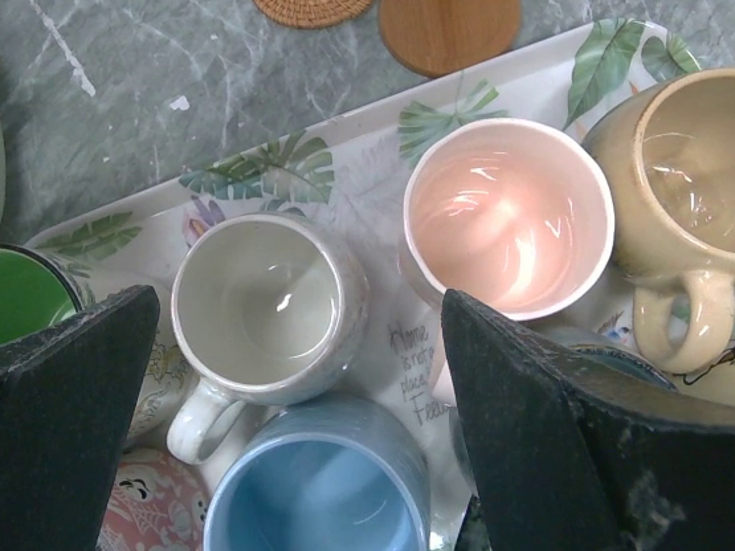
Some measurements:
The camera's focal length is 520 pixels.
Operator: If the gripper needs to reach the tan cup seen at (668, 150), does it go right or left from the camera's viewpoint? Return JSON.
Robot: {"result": "right"}
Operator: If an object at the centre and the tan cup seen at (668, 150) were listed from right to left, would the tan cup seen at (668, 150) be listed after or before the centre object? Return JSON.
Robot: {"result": "before"}
